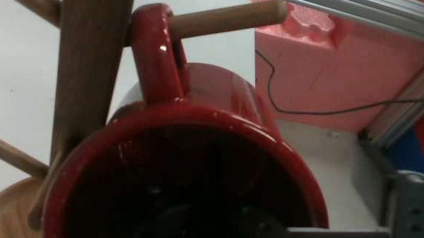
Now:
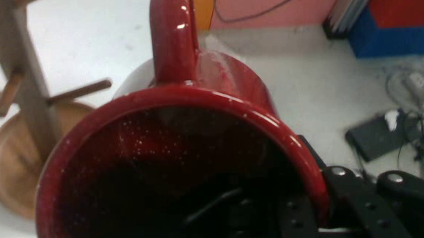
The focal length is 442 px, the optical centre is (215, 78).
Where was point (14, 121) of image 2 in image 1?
[22, 189]
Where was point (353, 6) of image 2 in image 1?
[400, 123]
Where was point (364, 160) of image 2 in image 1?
out of view
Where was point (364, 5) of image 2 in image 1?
[411, 125]
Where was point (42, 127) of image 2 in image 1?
hidden
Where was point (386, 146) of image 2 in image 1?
out of view
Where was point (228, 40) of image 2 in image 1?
hidden
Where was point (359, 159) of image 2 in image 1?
out of view
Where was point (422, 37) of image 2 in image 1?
out of view
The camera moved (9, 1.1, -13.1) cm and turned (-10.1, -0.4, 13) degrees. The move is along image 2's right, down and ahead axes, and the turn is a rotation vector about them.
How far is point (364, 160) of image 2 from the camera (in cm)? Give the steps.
Match in image 1: out of view, so can't triangulate
Estimated depth ≈ 125.2 cm
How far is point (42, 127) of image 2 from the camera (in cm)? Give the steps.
Match in image 1: hidden, so can't triangulate
Estimated depth ≈ 42.2 cm
